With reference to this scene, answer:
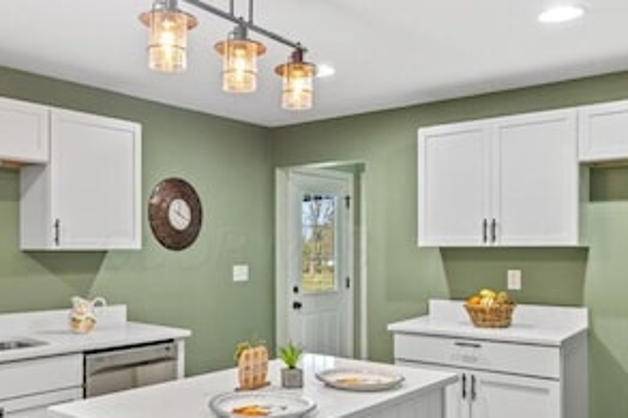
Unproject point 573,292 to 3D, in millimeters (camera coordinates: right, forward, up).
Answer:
(1560, 4207, -524)

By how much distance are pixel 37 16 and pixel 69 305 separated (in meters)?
1.80

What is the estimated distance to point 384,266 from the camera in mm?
4985

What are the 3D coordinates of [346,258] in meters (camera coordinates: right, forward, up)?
(0.27, 6.11, -0.47)

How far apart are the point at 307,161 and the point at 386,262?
3.47 feet

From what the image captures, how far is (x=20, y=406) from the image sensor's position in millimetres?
2870

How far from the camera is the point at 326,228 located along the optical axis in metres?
5.89

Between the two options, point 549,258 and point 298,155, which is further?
point 298,155

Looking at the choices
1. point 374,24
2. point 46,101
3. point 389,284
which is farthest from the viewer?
point 389,284

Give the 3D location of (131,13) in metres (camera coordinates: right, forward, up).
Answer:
(-0.82, 2.87, 0.86)

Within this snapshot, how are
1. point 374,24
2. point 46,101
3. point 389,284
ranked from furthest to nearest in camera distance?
point 389,284 → point 46,101 → point 374,24

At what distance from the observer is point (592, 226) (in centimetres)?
415

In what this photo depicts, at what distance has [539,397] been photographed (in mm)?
3646

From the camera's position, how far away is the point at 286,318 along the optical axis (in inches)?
212

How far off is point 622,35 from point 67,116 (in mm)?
2884

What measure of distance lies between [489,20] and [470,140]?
1208 millimetres

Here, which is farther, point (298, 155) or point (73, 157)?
point (298, 155)

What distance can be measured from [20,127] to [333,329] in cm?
346

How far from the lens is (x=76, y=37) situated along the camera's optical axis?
3.16 metres

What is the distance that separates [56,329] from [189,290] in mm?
1199

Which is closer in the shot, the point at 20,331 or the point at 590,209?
the point at 20,331

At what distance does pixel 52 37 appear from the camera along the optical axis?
10.3 feet

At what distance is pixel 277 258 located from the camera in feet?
17.8
